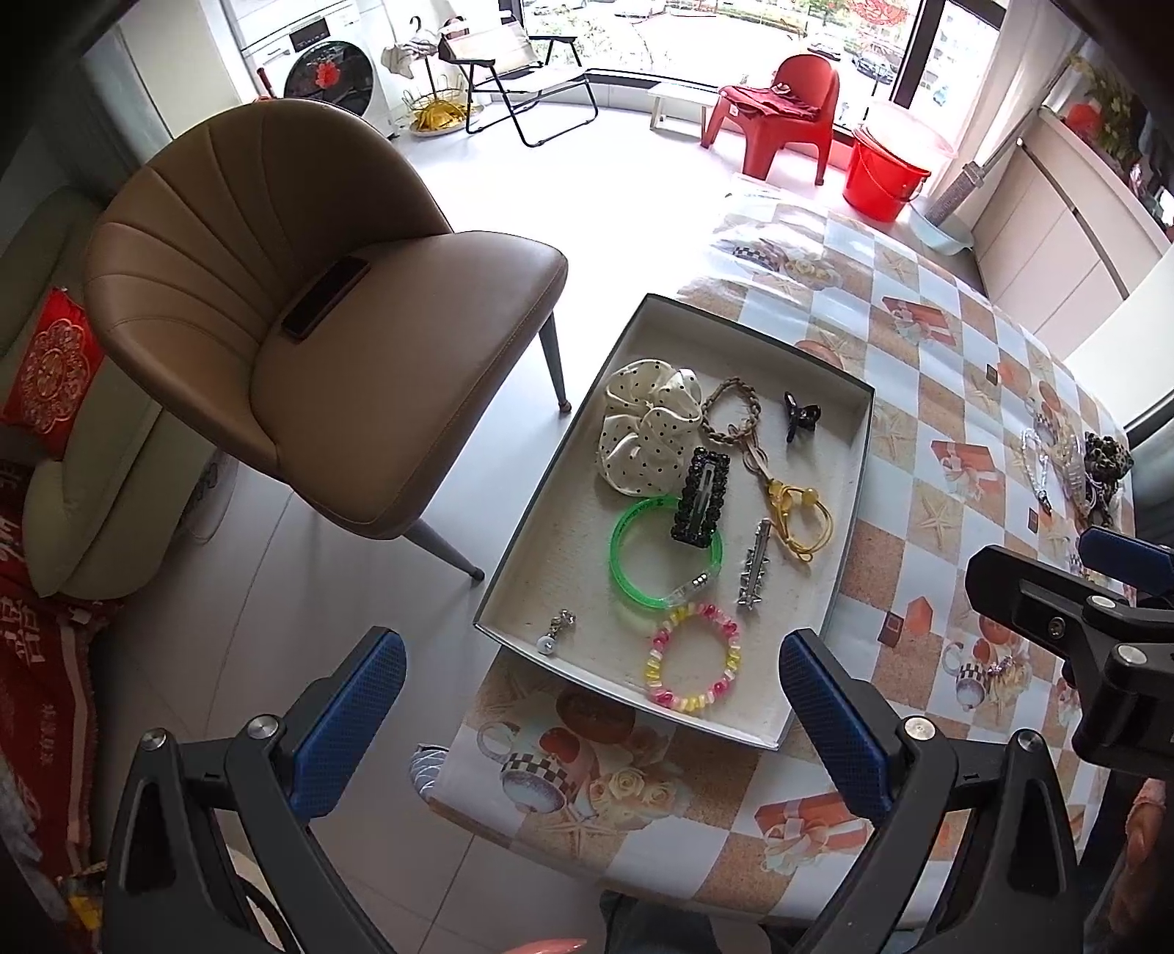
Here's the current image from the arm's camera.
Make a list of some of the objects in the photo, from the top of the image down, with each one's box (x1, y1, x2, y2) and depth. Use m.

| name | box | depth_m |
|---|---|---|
| red bucket | [842, 128, 930, 222] | 1.101 |
| black smartphone | [282, 255, 370, 341] | 0.575 |
| white shallow box | [474, 295, 874, 749] | 0.304 |
| small black claw clip | [784, 391, 822, 443] | 0.323 |
| black beaded hair clip | [671, 448, 730, 548] | 0.300 |
| yellow hair tie | [767, 479, 834, 563] | 0.310 |
| green bracelet | [609, 495, 723, 610] | 0.293 |
| silver hair clip | [737, 518, 773, 611] | 0.296 |
| colorful beaded bracelet | [644, 602, 741, 713] | 0.288 |
| silver hair clip | [536, 608, 575, 655] | 0.287 |

